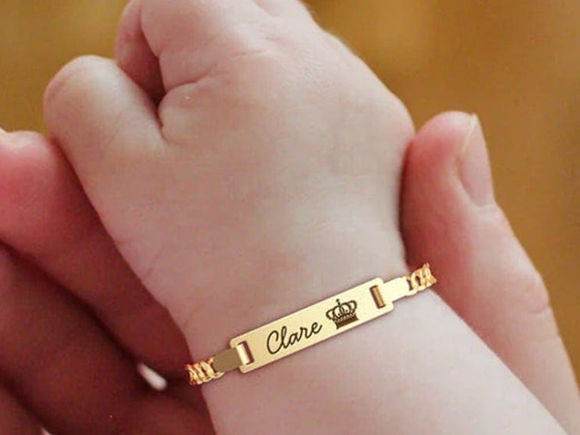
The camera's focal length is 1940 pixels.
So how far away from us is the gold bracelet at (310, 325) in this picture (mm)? 291 mm
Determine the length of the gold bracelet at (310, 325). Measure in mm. 40 mm
